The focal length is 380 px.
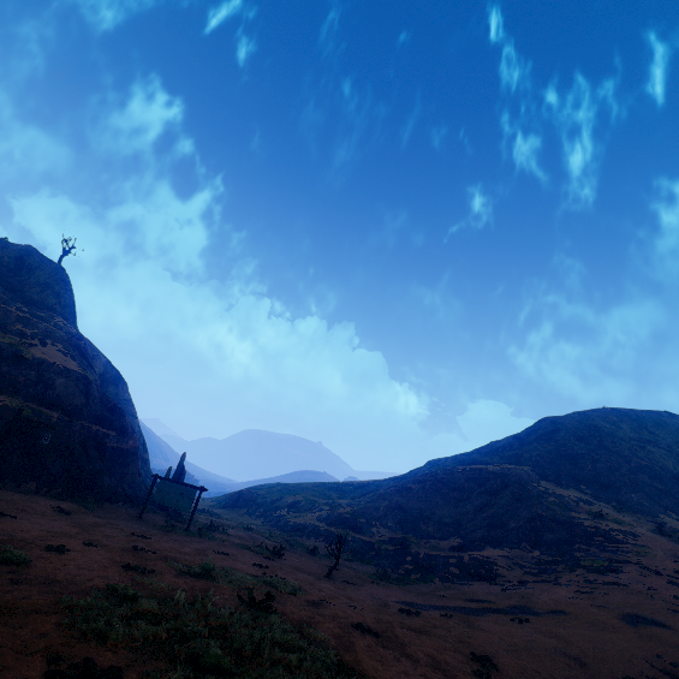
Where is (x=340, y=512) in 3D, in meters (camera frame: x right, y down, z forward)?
(-0.01, 16.40, 37.20)

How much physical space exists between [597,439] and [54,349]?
177 ft

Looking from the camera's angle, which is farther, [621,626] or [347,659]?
[621,626]

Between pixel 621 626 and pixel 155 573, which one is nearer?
pixel 155 573

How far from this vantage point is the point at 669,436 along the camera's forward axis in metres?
46.8

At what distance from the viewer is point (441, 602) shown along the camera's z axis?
1636 centimetres

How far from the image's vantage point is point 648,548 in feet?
72.8

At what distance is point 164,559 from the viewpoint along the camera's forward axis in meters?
11.5

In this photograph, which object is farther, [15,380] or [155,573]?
[15,380]

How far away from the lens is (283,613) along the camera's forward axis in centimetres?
944

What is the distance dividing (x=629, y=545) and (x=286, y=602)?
22.3 m

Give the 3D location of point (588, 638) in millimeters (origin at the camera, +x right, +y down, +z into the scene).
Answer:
(7995, 9630, 13021)

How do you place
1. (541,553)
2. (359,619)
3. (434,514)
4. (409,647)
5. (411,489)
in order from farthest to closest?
1. (411,489)
2. (434,514)
3. (541,553)
4. (359,619)
5. (409,647)

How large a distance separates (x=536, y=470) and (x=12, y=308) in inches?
2018

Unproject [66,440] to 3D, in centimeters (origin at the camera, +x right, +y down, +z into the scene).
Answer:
(-1424, 519, 1960)

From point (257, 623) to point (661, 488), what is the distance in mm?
42907

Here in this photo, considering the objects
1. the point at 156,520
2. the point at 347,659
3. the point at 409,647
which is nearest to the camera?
the point at 347,659

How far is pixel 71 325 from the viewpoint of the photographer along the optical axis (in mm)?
39515

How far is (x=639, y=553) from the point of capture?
21.6 metres

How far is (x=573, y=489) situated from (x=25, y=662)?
41221 millimetres

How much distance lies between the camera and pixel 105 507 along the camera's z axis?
769 inches

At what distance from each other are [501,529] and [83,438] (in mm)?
28104

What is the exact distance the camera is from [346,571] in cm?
2175
